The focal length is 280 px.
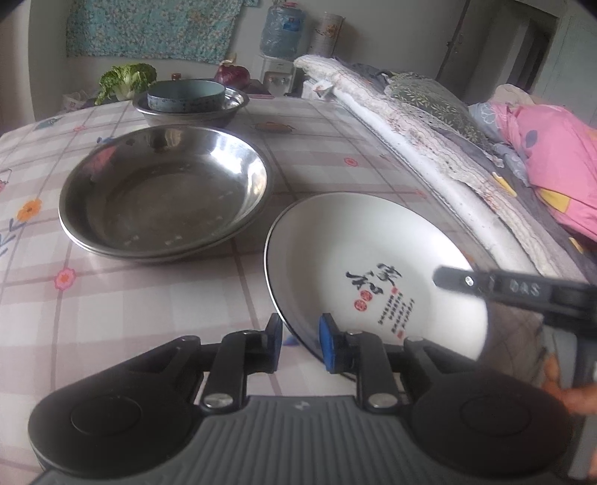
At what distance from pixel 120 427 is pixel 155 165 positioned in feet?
0.91

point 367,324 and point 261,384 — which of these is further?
point 367,324

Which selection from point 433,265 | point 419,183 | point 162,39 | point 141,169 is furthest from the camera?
point 162,39

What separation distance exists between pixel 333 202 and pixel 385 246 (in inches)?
2.30

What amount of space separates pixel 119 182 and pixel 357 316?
25.2cm

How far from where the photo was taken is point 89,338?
13.7 cm

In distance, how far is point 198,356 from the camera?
85mm

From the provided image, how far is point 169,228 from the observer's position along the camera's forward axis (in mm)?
214

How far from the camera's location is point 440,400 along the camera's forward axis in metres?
0.05

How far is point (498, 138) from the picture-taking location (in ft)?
2.01

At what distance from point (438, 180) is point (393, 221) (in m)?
0.23

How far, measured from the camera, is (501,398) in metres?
0.05

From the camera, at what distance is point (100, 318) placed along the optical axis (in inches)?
5.87

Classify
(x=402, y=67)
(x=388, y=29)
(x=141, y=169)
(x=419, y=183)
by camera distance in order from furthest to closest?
(x=402, y=67), (x=388, y=29), (x=419, y=183), (x=141, y=169)

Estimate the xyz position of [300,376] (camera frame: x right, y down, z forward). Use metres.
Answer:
(0.000, 0.075, 0.159)

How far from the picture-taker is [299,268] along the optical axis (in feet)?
0.63

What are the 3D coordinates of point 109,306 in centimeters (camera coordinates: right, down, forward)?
(-13.1, 3.6, 15.7)

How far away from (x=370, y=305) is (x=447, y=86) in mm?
2843

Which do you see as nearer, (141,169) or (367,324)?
(367,324)

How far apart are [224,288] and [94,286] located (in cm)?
10.0

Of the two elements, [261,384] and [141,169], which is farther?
[141,169]

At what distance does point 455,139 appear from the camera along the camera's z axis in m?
0.49

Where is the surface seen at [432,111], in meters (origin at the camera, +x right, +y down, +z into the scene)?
(0.291, -0.315, 0.506)
